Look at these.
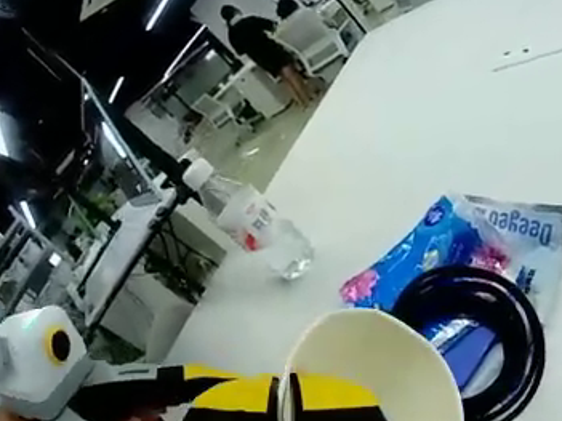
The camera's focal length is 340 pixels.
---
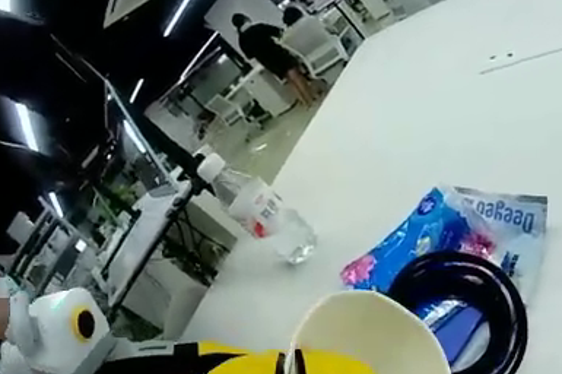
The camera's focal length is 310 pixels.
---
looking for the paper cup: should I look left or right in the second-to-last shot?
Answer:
right
